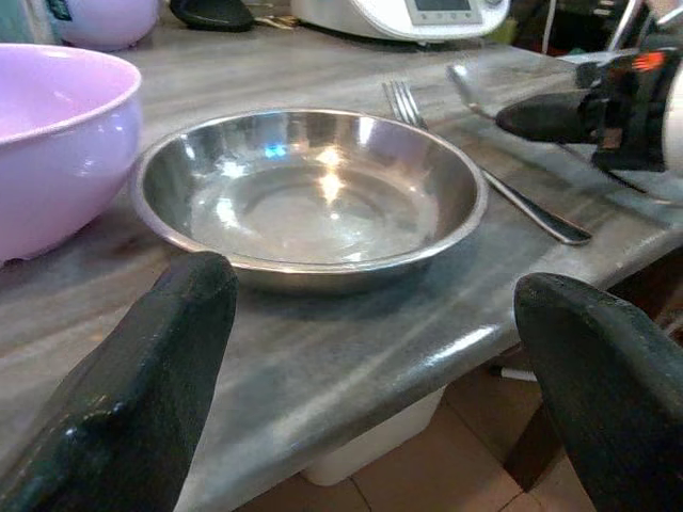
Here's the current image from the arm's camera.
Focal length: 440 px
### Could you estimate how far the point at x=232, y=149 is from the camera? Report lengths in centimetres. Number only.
23.3

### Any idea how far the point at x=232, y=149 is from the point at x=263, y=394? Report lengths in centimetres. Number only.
14.2

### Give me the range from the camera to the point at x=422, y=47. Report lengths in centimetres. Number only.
57.9

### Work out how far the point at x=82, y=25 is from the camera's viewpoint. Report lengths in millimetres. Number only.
434

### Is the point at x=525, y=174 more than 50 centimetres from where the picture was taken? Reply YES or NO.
NO

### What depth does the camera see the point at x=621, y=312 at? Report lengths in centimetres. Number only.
7.5

